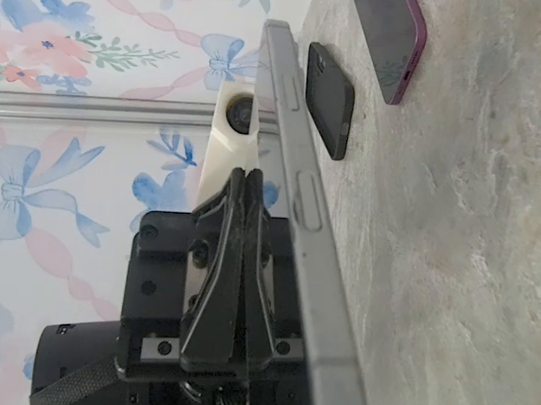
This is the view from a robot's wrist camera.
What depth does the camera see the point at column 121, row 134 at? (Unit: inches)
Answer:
37.6
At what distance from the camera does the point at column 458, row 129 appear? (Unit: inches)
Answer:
12.7
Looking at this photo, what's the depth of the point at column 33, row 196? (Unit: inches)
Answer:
35.3
